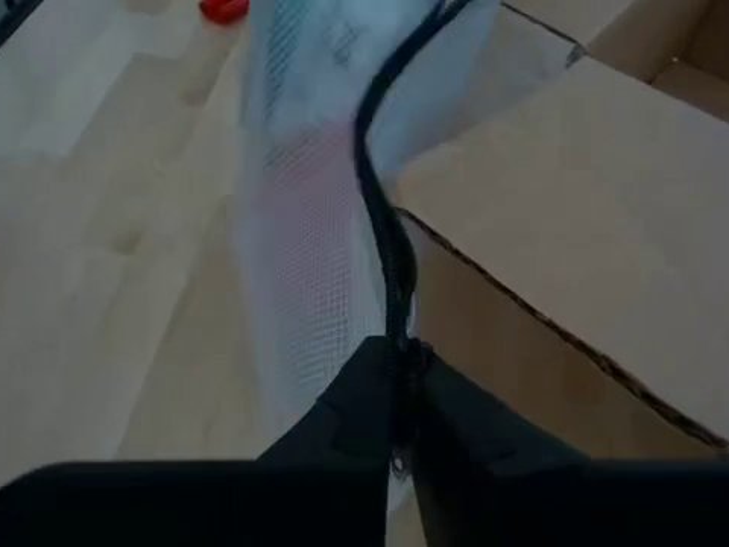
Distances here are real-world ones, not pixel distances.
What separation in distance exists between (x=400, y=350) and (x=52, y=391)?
0.279 m

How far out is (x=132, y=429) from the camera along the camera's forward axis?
0.935ft

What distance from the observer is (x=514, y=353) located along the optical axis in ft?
1.114

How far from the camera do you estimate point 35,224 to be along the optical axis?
34.9cm

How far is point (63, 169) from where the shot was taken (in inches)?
14.89

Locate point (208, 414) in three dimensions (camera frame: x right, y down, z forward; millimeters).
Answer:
(-95, 85, 295)

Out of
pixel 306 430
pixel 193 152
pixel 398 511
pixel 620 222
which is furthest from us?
pixel 193 152

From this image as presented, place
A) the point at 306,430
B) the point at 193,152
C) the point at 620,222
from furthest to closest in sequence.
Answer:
the point at 193,152
the point at 620,222
the point at 306,430

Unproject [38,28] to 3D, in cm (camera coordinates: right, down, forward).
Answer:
(-31.7, -23.8, 46.5)

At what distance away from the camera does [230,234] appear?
1.190ft

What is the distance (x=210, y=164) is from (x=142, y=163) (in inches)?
2.13

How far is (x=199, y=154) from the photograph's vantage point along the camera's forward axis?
1.313 feet

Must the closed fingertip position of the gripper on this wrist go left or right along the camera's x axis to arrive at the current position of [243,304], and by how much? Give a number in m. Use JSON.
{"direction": "left", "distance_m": 0.090}

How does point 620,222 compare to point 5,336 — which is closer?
point 620,222

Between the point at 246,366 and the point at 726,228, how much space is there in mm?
256

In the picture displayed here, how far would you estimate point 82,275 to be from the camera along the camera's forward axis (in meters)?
0.332

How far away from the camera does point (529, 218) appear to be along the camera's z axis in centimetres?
16.9

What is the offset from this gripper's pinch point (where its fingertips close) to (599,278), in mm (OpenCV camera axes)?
(67, -17, 49)

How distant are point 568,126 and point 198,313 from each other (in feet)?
0.813

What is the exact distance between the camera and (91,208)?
362 millimetres

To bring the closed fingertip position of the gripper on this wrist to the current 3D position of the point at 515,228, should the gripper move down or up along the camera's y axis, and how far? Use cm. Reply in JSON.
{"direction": "up", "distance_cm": 3.4}

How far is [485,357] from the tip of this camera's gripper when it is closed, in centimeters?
24.1

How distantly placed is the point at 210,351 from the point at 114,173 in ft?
0.573

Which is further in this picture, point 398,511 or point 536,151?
point 398,511

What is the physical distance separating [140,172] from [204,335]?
0.155m

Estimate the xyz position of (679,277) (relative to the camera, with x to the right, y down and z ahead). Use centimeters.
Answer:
(10.2, 0.1, 16.2)

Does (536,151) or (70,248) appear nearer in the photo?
(536,151)
